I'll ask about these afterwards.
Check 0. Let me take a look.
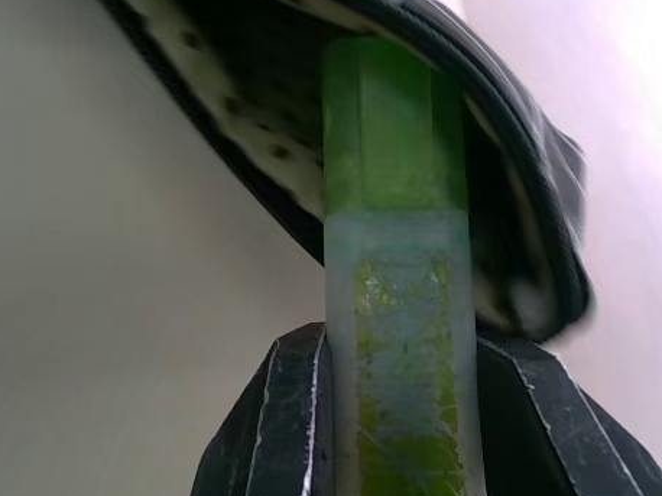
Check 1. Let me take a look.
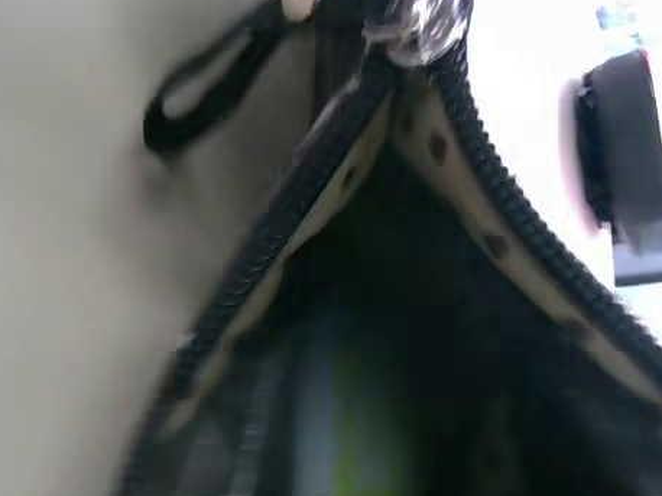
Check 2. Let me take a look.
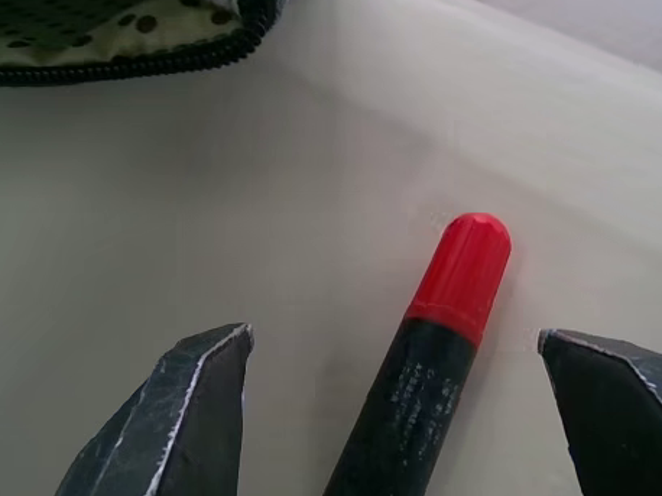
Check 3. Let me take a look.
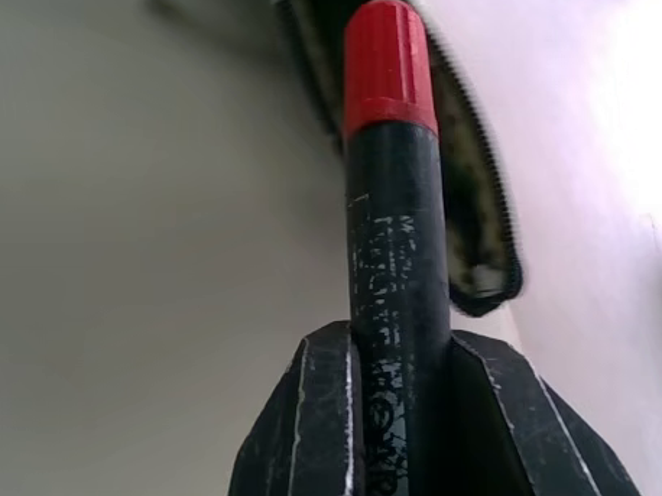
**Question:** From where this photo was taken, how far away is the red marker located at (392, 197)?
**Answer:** It's 3.8 inches away.

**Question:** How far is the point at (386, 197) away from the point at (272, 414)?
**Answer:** About 1.7 inches apart.

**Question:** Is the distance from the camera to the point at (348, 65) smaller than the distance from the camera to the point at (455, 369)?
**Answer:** no

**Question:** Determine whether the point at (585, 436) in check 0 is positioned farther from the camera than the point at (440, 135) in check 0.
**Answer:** no

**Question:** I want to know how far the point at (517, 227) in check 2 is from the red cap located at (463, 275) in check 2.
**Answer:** The distance is about 1.1 inches.

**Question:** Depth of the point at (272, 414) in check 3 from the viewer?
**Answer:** Its depth is about 2.6 inches.

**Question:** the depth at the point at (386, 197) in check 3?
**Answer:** I'd estimate 3.8 inches.

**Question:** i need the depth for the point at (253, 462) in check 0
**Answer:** Somewhere near 2.4 inches.

